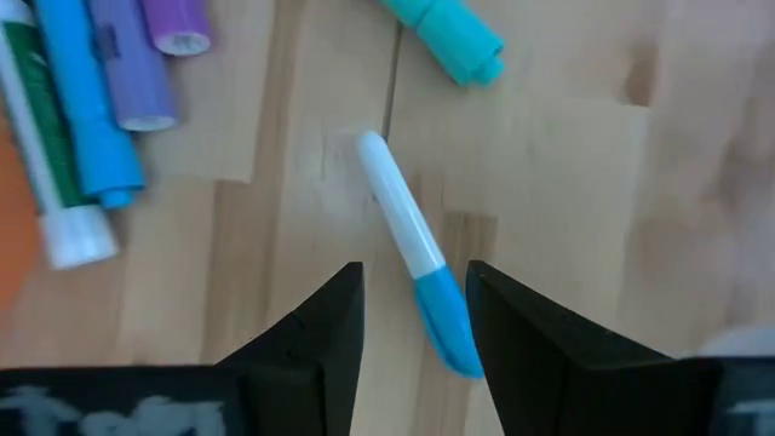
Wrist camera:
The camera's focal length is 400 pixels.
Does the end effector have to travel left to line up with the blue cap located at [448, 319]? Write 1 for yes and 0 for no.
0
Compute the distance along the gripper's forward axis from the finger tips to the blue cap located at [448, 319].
13 mm
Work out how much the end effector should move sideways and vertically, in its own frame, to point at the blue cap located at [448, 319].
right 10 mm, down 21 mm
